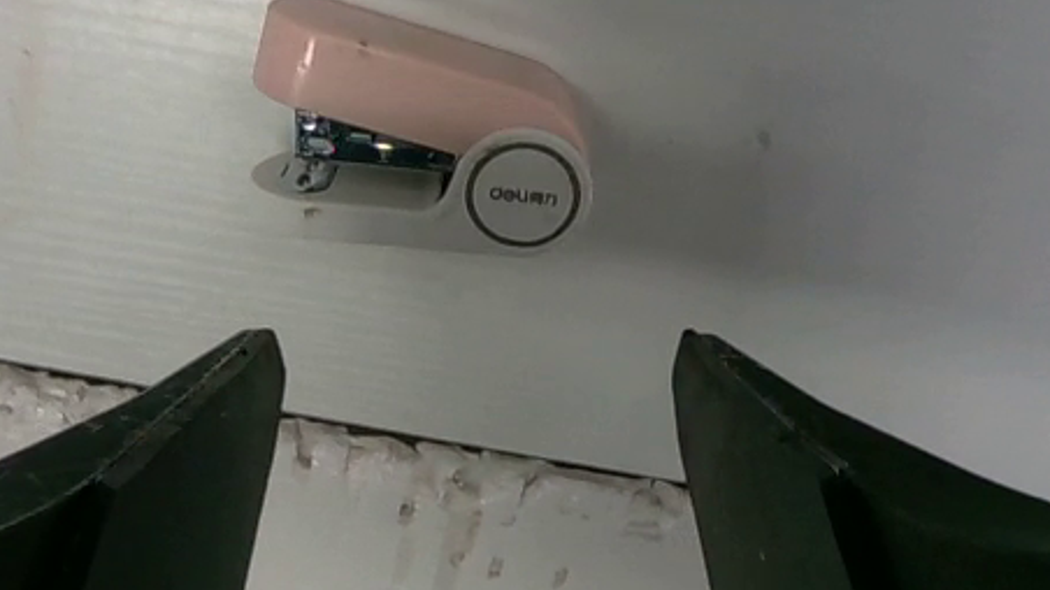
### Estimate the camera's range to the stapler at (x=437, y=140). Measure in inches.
6.5 inches

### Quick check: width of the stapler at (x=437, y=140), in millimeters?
53 millimeters

